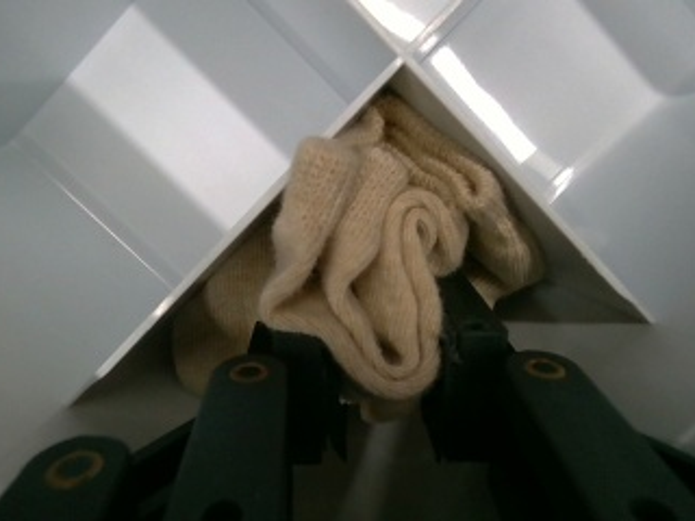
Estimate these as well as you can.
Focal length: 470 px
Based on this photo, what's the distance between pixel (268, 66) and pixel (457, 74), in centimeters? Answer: Around 4.9 centimeters.
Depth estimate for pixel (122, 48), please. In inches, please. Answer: I'd say 4.6 inches.
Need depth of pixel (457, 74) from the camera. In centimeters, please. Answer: 12.5 centimeters or so.
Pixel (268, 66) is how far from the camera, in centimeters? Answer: Pixel (268, 66) sits about 12.0 centimeters away.
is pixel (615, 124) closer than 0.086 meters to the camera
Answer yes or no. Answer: No.
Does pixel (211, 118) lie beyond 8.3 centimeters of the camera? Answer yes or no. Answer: Yes.
